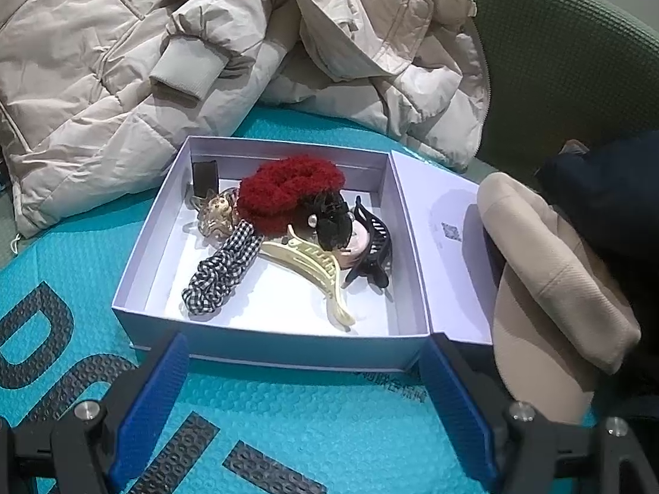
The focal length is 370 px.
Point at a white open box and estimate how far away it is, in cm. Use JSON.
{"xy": [270, 351], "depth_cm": 25.1}
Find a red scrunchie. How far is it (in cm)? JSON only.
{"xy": [291, 188], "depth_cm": 35.4}
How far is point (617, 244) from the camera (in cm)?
25.9
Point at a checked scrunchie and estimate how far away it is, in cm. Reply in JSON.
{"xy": [222, 268], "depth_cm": 28.9}
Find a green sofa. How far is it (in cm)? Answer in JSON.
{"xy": [573, 39], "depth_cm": 34.8}
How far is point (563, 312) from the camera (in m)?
0.203
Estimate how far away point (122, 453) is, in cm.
6.3
